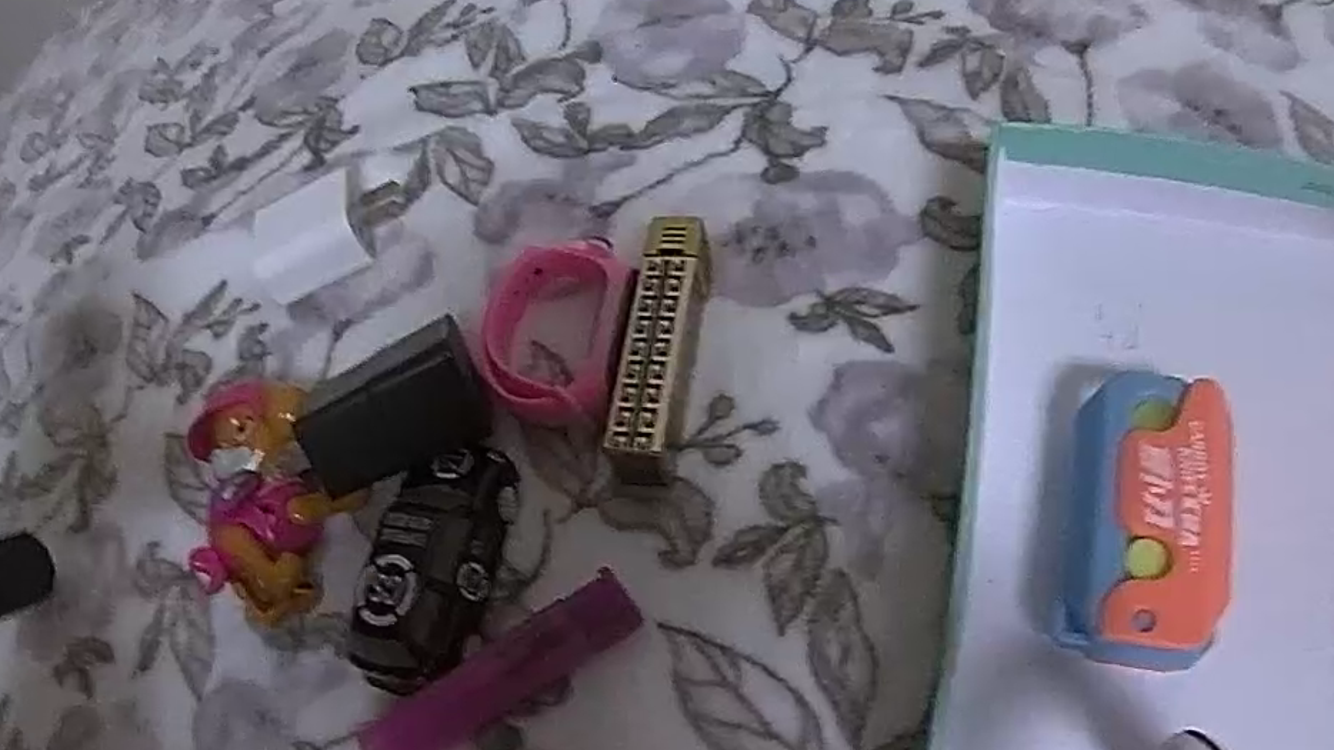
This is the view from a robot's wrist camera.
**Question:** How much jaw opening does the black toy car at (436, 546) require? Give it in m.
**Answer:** 0.034 m

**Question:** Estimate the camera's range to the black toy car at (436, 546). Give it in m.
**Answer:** 0.221 m

